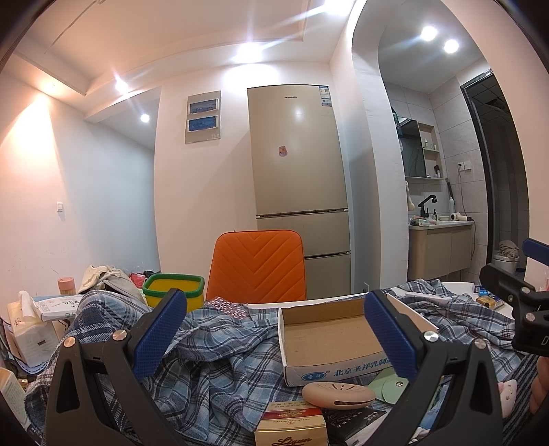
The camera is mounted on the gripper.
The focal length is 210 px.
Of pixel 127,234 and pixel 231,73, the more distant from the viewpoint is pixel 127,234.
Of pixel 105,149 and pixel 216,257, the lower depth value goes to pixel 216,257.
From the lens, pixel 286,158 is about 1.1 m away.
Pixel 383,269 appears at a camera distance of 1.2 m.
